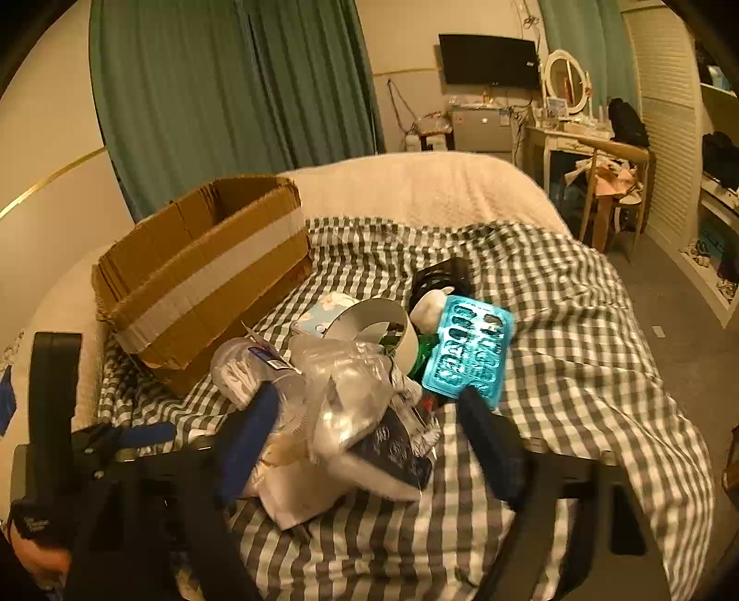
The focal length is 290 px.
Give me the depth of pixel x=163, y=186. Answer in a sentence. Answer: Its depth is about 108.3 centimeters.
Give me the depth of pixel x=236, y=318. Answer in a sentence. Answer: Its depth is about 30.7 centimeters.
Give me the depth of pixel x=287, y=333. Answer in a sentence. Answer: Its depth is about 32.1 centimeters.
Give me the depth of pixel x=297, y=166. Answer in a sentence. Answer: Its depth is about 226.4 centimeters.
